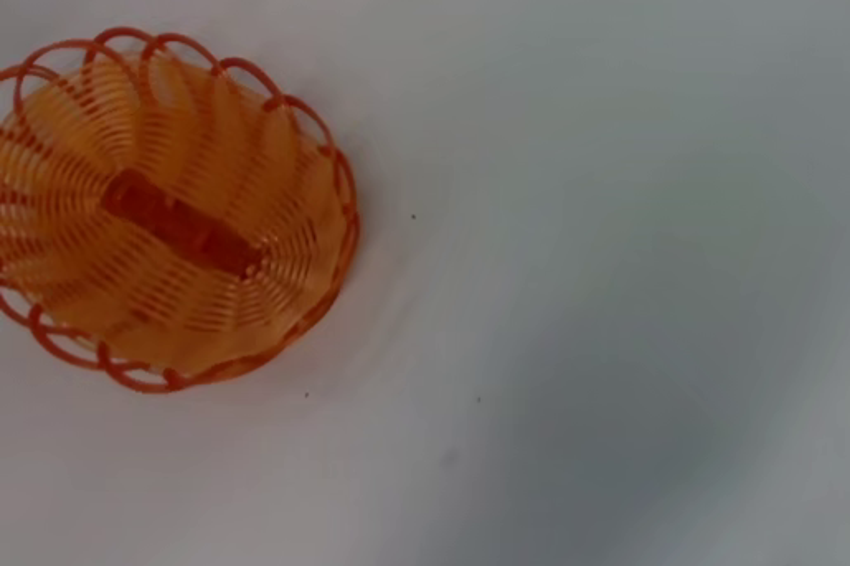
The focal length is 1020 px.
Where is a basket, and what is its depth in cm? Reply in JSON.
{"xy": [182, 212], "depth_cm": 41.4}
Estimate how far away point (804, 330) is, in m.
0.415
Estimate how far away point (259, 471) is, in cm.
40.2
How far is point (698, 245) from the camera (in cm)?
42.5
